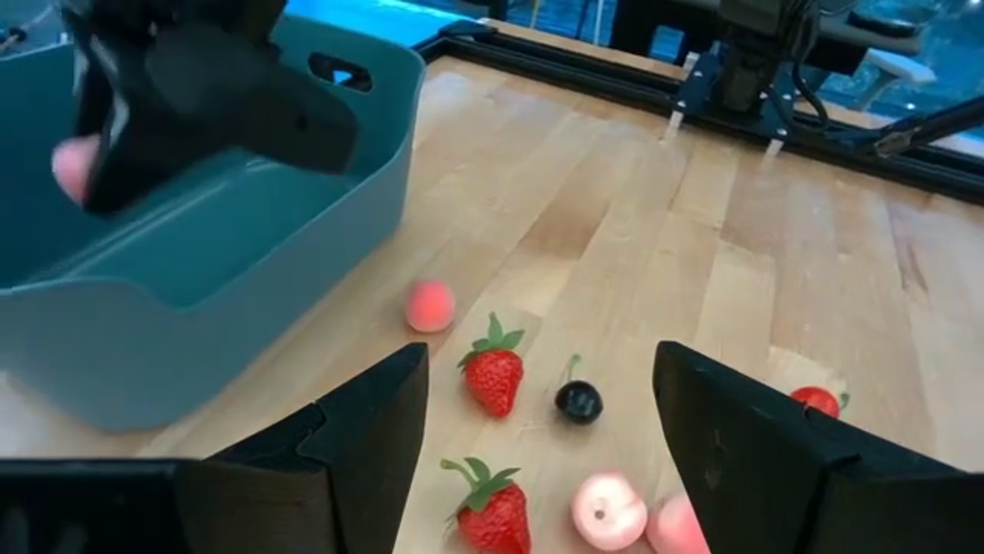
- Told to pick the object farther left in the photo, which should the robot choose: the pink ball or the dark cherry at pixel (580, 402)?
- the pink ball
- Would a robot that believes the pink ball is further right than the dark cherry at pixel (580, 402) in this view be mistaken?
- yes
- If the image is covered over from the top downward, is the pink ball hidden before the dark cherry at pixel (580, 402)?
- yes
